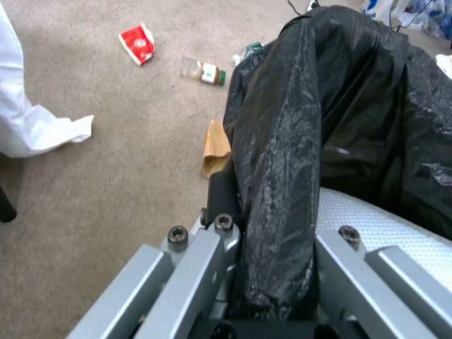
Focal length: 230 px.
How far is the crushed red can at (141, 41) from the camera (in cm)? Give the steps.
Real size ≈ 10.4 cm
Edge pixels: (127, 51), (152, 35)
Size in the image = √((152 − 127)² + (51 − 35)²) = 30 px
Depth = focal length × real size / size in the image = 230 × 10.4 / 30 = 79.7 cm
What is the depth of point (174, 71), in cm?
86.6
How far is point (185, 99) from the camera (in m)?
0.795
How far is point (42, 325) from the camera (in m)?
0.387
